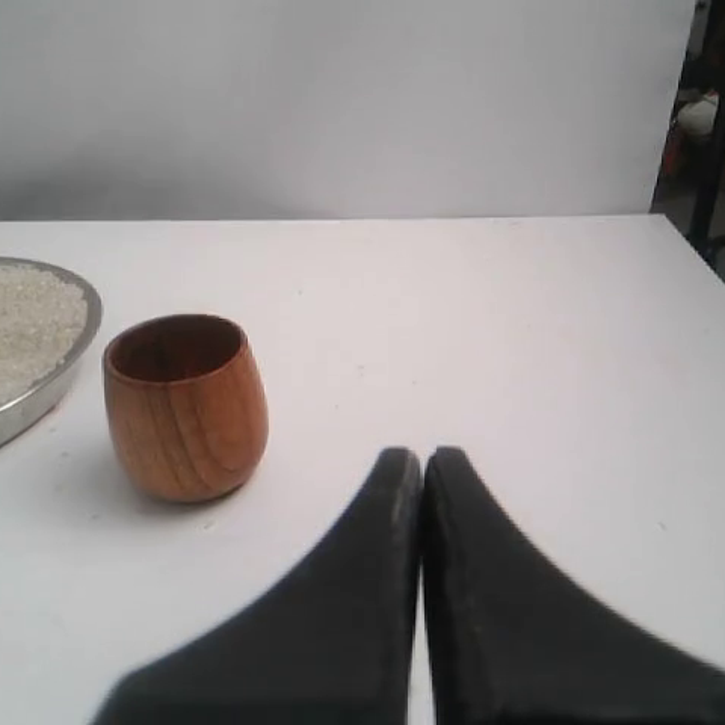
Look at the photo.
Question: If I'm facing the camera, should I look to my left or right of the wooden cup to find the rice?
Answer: right

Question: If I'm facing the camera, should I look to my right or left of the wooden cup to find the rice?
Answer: right

